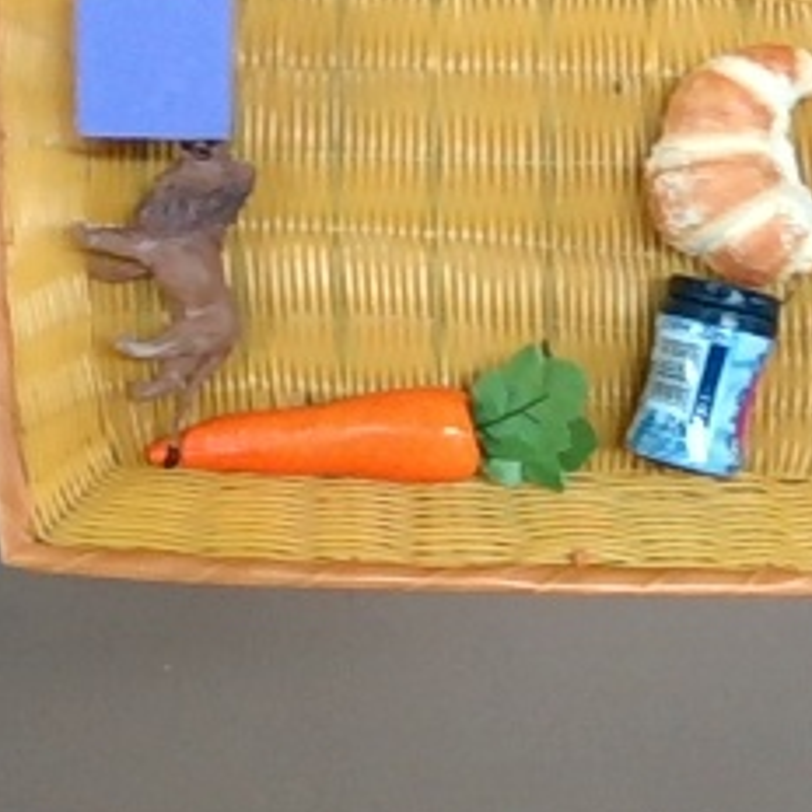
comparing the purple block seen at (159, 40) and the yellow basket seen at (467, 33), the one that's actually smaller is the purple block.
Moving the small can seen at (719, 330) over to the yellow basket seen at (467, 33) requires a horizontal shift in the frame to the left.
Considering only the image's vertical axis, the way the yellow basket seen at (467, 33) lies from the croissant toy seen at (733, 201) is up.
In the frame, the yellow basket seen at (467, 33) relative to the purple block seen at (159, 40) is on the right.
With respect to the carrot toy seen at (516, 428), the purple block seen at (159, 40) is positioned to the left in the frame.
